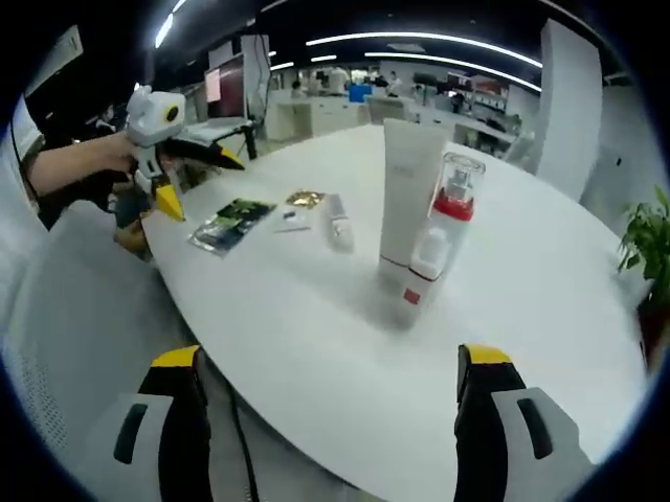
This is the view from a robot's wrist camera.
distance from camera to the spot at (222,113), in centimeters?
Estimated at 61.8 centimeters.
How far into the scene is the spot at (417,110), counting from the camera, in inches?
Estimated at 76.3 inches.
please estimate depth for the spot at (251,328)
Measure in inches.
I'd estimate 9.1 inches.
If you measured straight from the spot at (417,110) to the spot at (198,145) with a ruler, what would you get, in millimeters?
approx 2462 millimeters
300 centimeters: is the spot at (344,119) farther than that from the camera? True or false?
false
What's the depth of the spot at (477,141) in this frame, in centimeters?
That's 215.1 centimeters.
